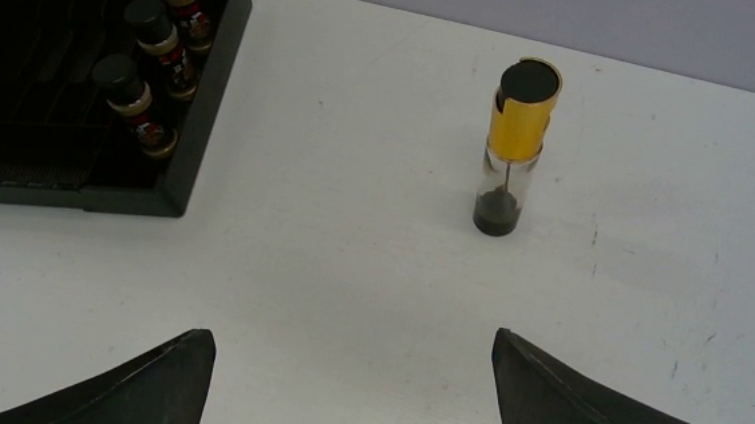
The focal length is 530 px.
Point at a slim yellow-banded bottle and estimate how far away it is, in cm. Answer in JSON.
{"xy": [526, 95], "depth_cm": 33.9}
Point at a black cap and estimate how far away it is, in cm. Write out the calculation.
Position in the image: (115, 75)
Edge pixels: (105, 91), (136, 65)
Size in the image = √((136 - 105)² + (91 - 65)²) = 40 px
Physical size ≈ 3.6 cm
Depth = focal length × physical size / size in the image = 530 × 3.6 / 40 = 47.7 cm
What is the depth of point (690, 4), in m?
0.49
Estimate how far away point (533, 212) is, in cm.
49.7
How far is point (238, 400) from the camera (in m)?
0.44
